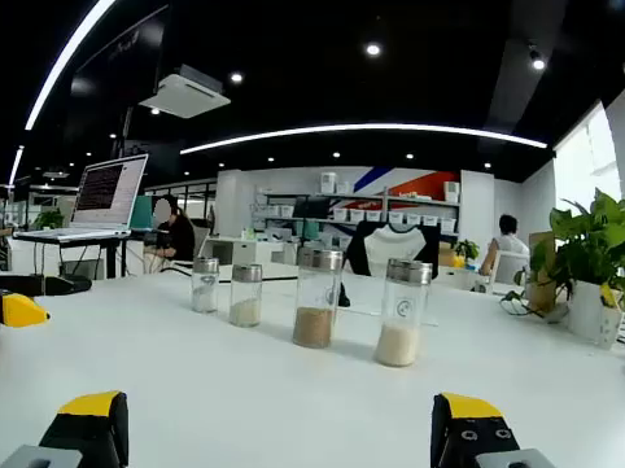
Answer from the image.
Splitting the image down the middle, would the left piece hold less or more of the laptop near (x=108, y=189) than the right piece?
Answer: More.
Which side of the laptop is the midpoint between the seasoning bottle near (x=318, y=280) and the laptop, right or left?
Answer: Right.
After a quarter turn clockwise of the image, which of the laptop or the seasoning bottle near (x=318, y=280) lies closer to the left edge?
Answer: The seasoning bottle.
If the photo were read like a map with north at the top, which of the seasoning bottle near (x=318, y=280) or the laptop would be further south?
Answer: The seasoning bottle.
